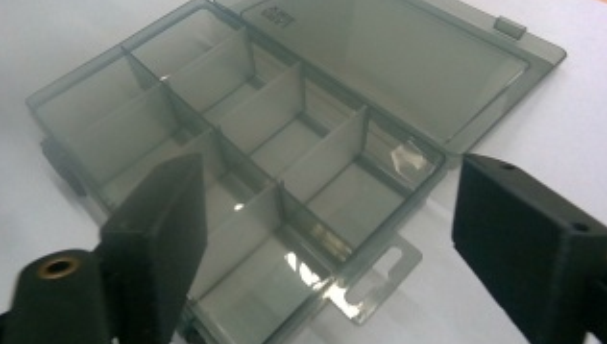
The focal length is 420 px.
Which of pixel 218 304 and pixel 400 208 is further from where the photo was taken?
pixel 218 304

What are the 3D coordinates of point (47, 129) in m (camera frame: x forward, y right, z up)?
(0.219, -0.138, 0.023)

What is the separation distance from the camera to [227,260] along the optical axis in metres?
0.203

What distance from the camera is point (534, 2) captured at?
31.1 centimetres

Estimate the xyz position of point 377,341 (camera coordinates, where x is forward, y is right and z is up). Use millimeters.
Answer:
(193, 34, -77)

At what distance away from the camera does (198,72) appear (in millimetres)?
248

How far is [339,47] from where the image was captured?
29.9cm

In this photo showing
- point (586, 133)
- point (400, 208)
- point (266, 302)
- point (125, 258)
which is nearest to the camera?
point (125, 258)

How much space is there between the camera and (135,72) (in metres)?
0.263

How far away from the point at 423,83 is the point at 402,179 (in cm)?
7.8

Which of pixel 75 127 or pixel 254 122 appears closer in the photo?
pixel 254 122

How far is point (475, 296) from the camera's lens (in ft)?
0.660

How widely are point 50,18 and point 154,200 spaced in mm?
347

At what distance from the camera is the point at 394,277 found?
0.673 feet

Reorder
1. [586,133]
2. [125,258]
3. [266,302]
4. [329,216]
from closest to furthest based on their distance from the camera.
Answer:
[125,258], [266,302], [329,216], [586,133]

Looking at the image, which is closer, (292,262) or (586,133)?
(292,262)

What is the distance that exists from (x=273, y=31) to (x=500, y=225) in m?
0.263

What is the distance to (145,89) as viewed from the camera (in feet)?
0.924

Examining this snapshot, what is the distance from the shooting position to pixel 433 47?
29.2cm

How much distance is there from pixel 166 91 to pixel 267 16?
12.6 cm

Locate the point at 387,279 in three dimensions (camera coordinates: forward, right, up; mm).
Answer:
(207, 41, -53)

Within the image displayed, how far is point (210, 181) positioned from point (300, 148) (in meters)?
0.057

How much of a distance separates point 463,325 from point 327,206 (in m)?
0.087
